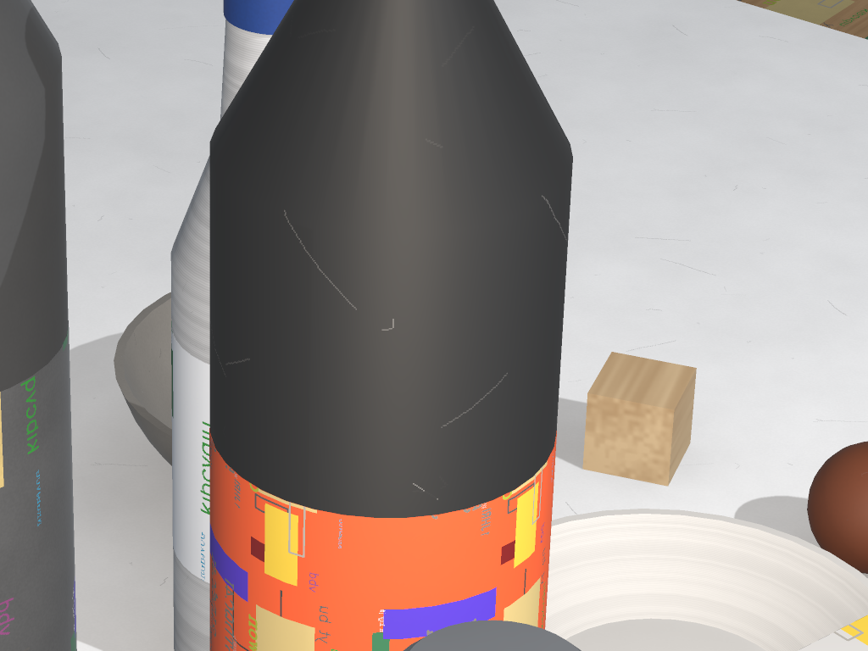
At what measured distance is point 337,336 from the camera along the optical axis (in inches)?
30.12

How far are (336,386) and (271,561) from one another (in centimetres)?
5.8

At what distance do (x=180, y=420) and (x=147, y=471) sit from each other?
148 millimetres

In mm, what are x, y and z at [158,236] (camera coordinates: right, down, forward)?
(-105, -34, 1242)

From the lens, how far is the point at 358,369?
2.521 feet

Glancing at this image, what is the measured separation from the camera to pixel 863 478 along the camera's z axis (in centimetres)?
103.2

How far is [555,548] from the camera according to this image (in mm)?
1026

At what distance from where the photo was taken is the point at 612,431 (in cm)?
109.4

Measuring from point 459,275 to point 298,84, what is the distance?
0.191 ft

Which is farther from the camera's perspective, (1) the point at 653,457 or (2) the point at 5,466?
(1) the point at 653,457

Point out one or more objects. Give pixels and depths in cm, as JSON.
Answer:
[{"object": "cube", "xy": [639, 418], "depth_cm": 108.9}]

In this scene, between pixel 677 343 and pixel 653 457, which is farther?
pixel 677 343

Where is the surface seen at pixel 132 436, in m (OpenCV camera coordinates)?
(-0.103, 0.038, 1.114)

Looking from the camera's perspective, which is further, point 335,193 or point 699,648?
point 699,648

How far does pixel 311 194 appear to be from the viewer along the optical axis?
754 mm

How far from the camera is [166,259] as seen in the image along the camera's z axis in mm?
1226

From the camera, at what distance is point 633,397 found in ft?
3.57

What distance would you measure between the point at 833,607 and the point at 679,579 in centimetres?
5.1
